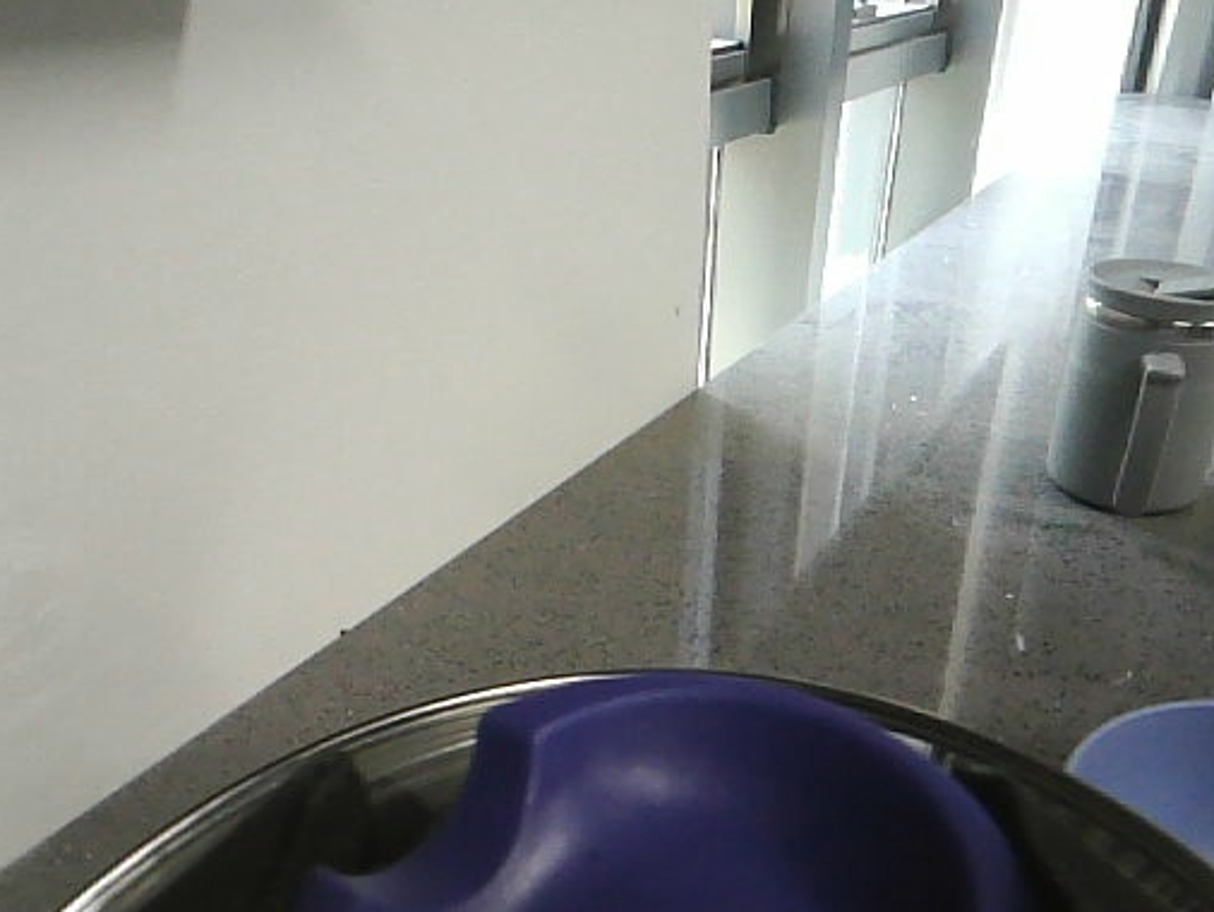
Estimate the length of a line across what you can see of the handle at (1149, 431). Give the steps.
Actual span ≈ 9.2 cm
Edge pixels: (1132, 514), (1165, 354)
Span in pixels = √((1165 − 1132)² + (514 − 354)²) = 163 px
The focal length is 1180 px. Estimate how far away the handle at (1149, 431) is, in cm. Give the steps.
Depth = focal length × actual span / span in pixels = 1180 × 9.2 / 163 = 66.6 cm
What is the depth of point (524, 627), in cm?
53.2
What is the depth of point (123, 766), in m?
0.426
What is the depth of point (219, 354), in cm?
41.5
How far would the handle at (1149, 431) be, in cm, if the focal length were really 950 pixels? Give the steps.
Depth = focal length × actual span / span in pixels = 950 × 9.2 / 163 = 53.6 cm
